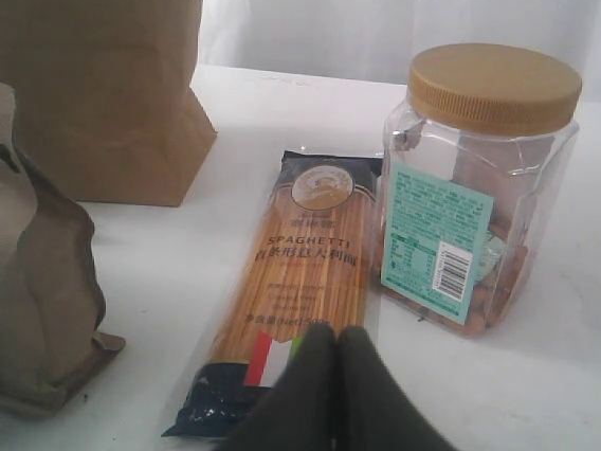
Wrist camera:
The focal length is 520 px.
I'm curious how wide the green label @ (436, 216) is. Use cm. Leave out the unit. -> 6.4
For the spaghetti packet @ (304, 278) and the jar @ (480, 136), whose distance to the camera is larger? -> spaghetti packet
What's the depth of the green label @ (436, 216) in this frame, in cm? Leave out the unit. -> 30.9
